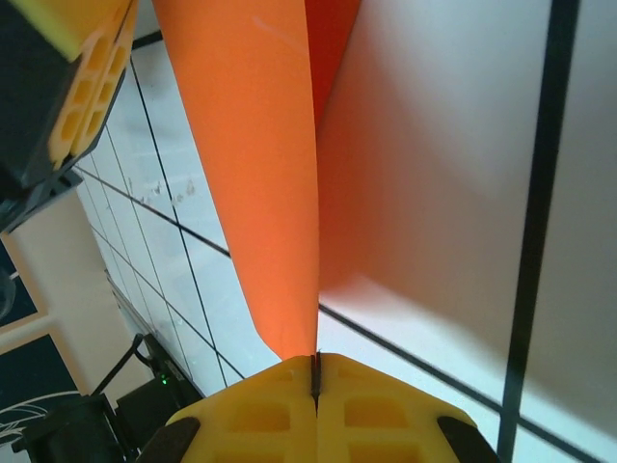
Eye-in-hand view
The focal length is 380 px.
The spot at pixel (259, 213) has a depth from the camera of 5.4 inches.
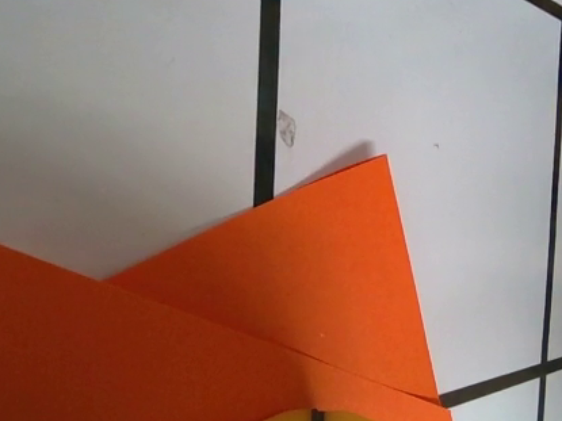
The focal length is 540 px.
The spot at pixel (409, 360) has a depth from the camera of 4.2 inches.
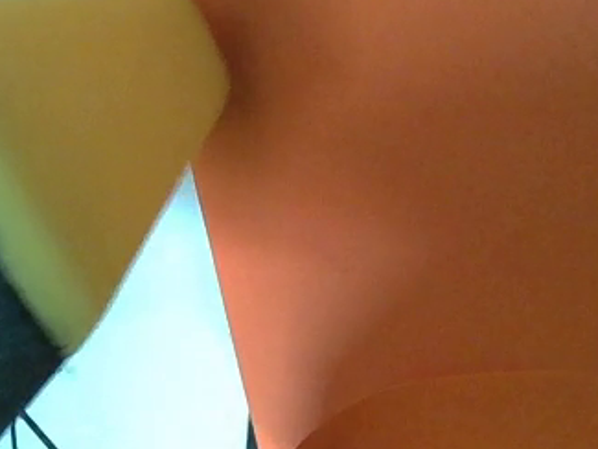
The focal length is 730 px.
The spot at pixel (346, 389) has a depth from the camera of 3.7 inches.
